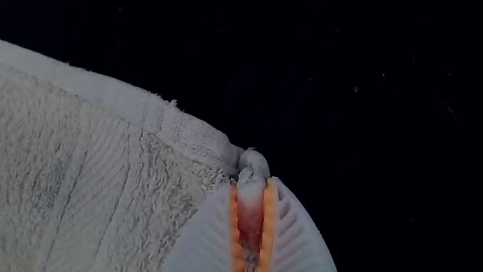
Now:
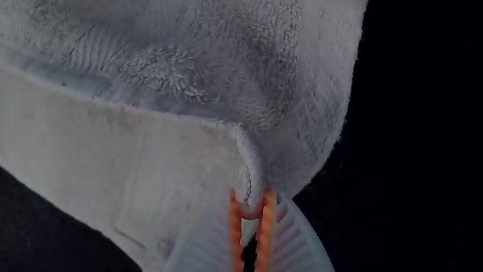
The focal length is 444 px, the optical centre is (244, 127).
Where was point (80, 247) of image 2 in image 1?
out of view
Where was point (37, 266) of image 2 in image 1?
out of view
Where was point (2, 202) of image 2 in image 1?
out of view
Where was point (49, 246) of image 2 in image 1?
out of view
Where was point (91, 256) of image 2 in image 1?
out of view
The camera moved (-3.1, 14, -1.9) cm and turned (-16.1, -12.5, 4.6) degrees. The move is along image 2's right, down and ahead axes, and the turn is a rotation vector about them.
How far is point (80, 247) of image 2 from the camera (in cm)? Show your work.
In image 1: out of view, so can't triangulate
Depth by eye ≈ 23.7 cm
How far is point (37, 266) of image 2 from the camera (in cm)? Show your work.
In image 1: out of view, so can't triangulate
Depth by eye ≈ 26.3 cm
